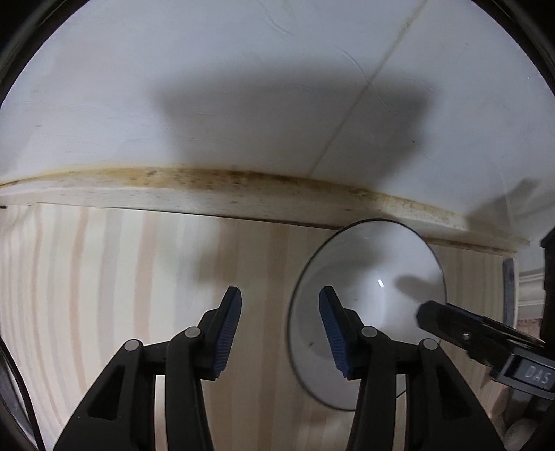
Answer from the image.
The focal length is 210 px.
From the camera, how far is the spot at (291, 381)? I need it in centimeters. 13.9 cm
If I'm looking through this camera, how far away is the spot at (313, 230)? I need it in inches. 6.6 in
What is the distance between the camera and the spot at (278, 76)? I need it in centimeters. 7.4 cm
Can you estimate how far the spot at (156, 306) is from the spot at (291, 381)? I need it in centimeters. 11.9 cm
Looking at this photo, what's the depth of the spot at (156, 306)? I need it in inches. 5.2 in
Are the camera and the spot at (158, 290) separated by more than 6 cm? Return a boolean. true
